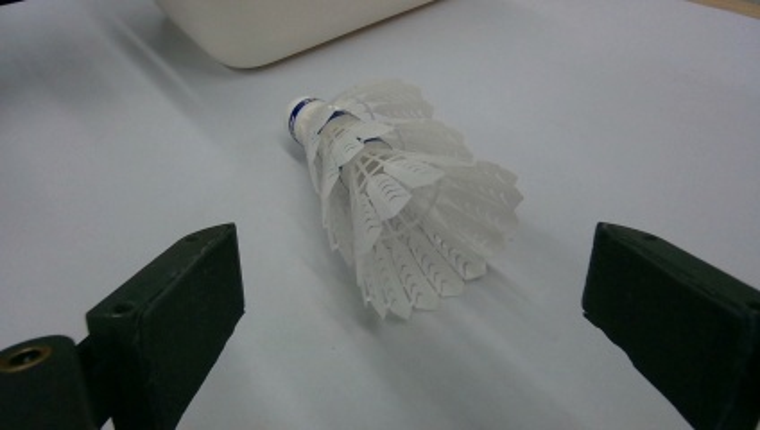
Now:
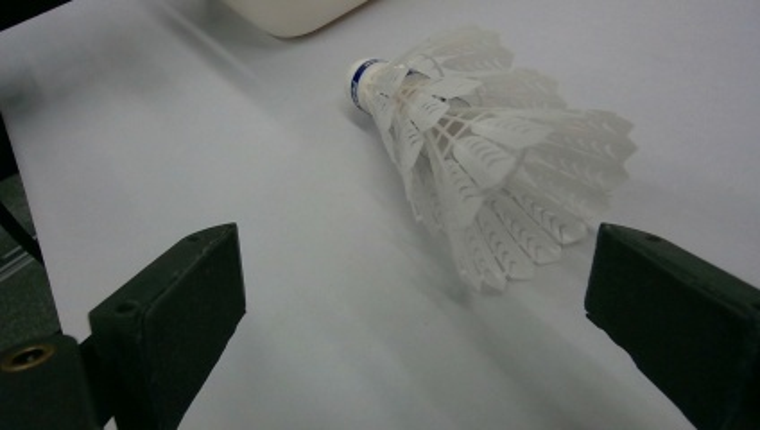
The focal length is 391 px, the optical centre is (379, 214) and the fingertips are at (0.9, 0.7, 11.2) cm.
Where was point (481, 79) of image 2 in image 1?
[394, 125]
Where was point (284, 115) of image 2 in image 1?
[223, 140]
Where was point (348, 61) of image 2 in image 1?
[291, 97]
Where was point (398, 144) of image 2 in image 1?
[322, 176]
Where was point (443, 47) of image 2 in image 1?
[373, 94]
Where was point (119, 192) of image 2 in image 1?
[36, 198]
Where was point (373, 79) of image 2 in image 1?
[309, 116]
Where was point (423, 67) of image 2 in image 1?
[356, 110]
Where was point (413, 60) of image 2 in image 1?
[345, 102]
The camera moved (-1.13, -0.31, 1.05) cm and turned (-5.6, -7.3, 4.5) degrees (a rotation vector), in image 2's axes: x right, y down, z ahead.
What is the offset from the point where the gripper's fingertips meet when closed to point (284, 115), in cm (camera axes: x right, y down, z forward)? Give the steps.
In image 1: (223, 140)
Lens distortion: small
Without the rotation = (223, 140) rotated by (5.6, 7.3, -4.5) degrees = (269, 114)
Shift in x = 269 - 284 = -15 px
Pixels from centre = 269 - 379 = -110 px
Depth = (focal length · move right - pixels from centre · move ahead) / shift = (391 · (-1.13) - (-110) · 1.05) / (-15) = (-441.83 - (-115.5)) / (-15) = -326.33 / (-15) = 21.8 cm
Right of the camera = (x - centre x) · depth / focal length = (284 - 379) · 21.8 / 391 = -5.3 cm
Down from the camera = (y - centre y) · depth / focal length = (115 - 214) · 21.8 / 391 = -5.5 cm
From the fingertips = (right, down, depth) - fingertips = (-5.3, -5.5, 21.8) - (0.9, 0.7, 11.2) = (-6.2, -6.2, 10.6) cm
Between the fingers? no
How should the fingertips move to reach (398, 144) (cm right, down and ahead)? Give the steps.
In image 1: (322, 176)
Lens distortion: small
Without the rotation = (322, 176) rotated by (5.6, 7.3, -4.5) degrees = (367, 140)
Shift in x = 367 - 398 = -31 px
Pixels from centre = 367 - 379 = -12 px
Depth = (focal length · move right - pixels from centre · move ahead) / shift = (391 · (-1.13) - (-12) · 1.05) / (-31) = (-441.83 - (-12.6)) / (-31) = -429.23 / (-31) = 13.8 cm
Right of the camera = (x - centre x) · depth / focal length = (398 - 379) · 13.8 / 391 = 0.7 cm
Down from the camera = (y - centre y) · depth / focal length = (144 - 214) · 13.8 / 391 = -2.5 cm
From the fingertips = (right, down, depth) - fingertips = (0.7, -2.5, 13.8) - (0.9, 0.7, 11.2) = (-0.2, -3.2, 2.6) cm
Between the fingers? no
